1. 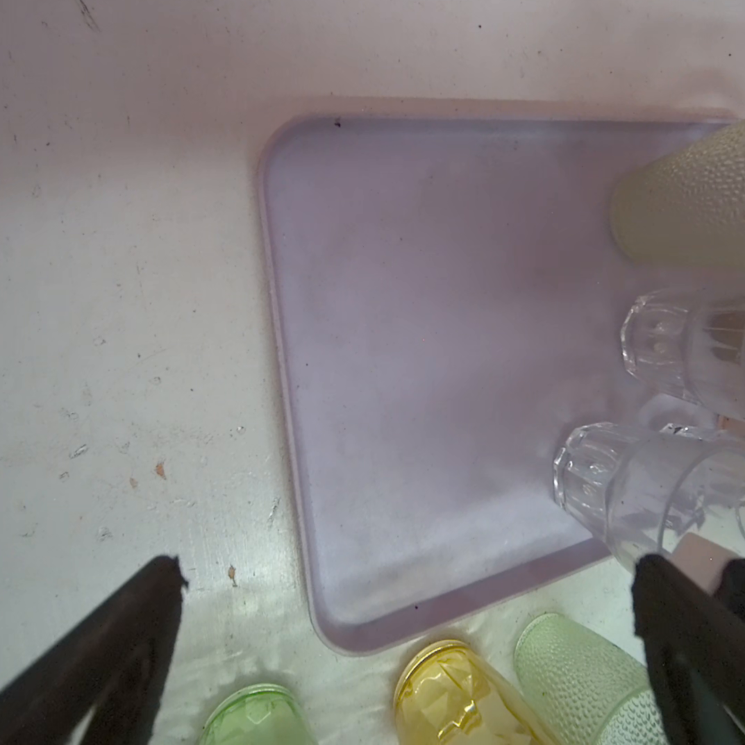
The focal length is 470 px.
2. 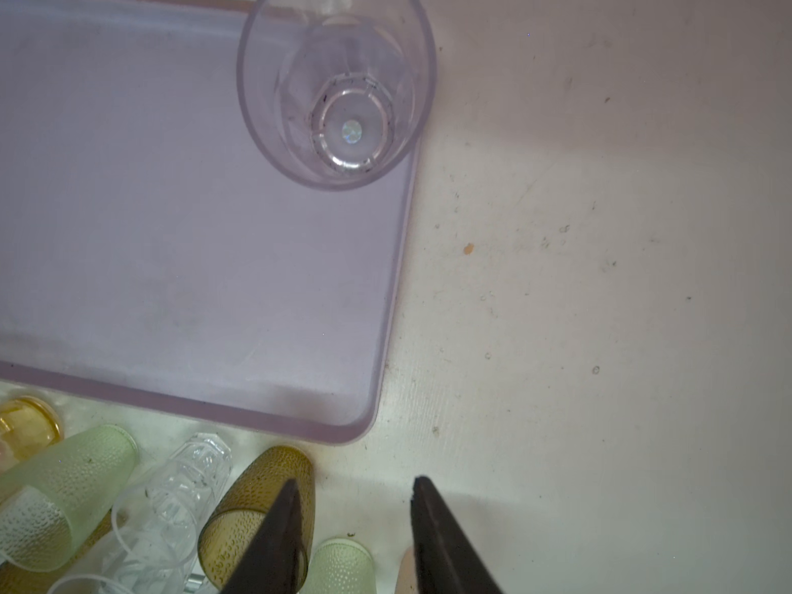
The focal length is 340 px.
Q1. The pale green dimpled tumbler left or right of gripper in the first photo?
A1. right

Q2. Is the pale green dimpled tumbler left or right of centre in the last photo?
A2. left

